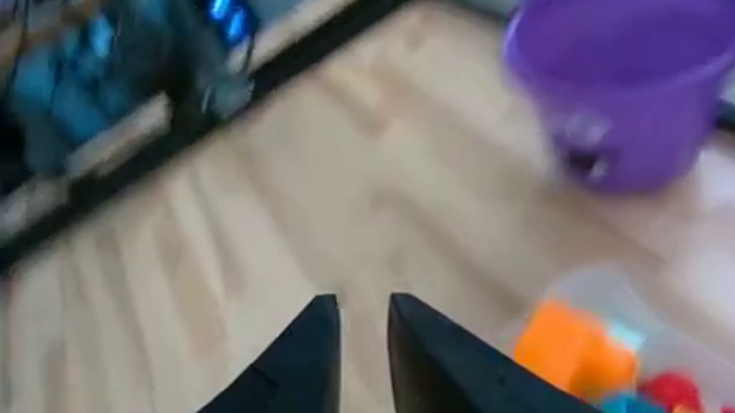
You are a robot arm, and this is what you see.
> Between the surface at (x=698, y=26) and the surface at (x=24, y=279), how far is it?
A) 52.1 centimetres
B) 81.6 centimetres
B
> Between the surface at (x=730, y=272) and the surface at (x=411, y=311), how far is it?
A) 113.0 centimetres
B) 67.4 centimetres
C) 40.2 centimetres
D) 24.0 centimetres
C
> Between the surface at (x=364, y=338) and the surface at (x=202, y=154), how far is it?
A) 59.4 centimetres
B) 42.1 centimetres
B
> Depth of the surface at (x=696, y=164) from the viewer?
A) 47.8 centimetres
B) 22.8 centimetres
A
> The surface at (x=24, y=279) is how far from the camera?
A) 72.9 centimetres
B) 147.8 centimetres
A
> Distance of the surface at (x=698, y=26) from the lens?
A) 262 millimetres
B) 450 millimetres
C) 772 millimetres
B
